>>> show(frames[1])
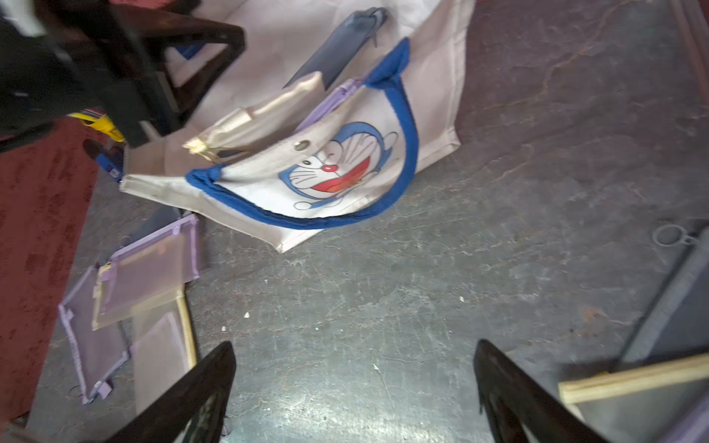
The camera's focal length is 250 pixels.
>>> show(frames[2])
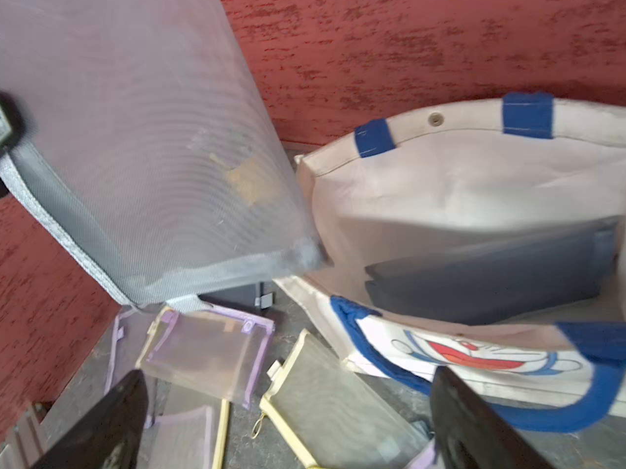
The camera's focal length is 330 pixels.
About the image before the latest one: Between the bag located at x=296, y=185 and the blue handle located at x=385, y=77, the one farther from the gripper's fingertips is the bag.
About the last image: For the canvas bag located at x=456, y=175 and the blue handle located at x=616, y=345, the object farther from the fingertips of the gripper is the canvas bag.
